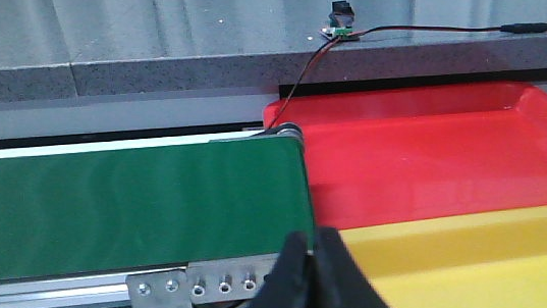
Input: From the wrist camera, does the red tray at <438, 151> show up left or right of the gripper?
(a) left
(b) right
Output: (b) right
Input: Which direction, left or right, aligns the end effector with the yellow tray at <522, 296>?
(a) left
(b) right
Output: (b) right
Input: How far forward along the gripper's pointing direction does the yellow tray at <522, 296> sit relative to the gripper's fingertips?
(a) 4.7 cm
(b) 9.4 cm
(c) 18.8 cm
(d) 2.4 cm
Output: (c) 18.8 cm
Input: How far must I push the gripper forward so the fingertips line up with the red tray at <438, 151>?
(a) 39.6 cm
(b) 18.9 cm
Output: (a) 39.6 cm
